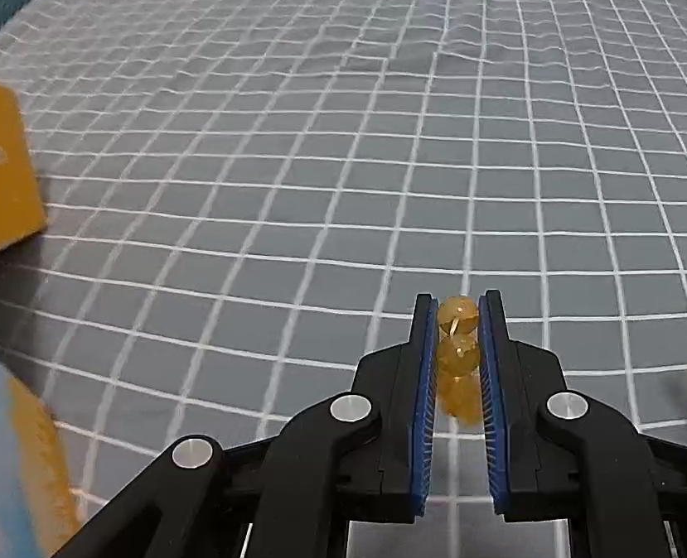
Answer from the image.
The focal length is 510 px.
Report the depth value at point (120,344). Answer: Approximately 302 mm.
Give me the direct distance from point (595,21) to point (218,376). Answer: Approximately 608 mm.
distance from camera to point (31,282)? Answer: Approximately 342 mm.
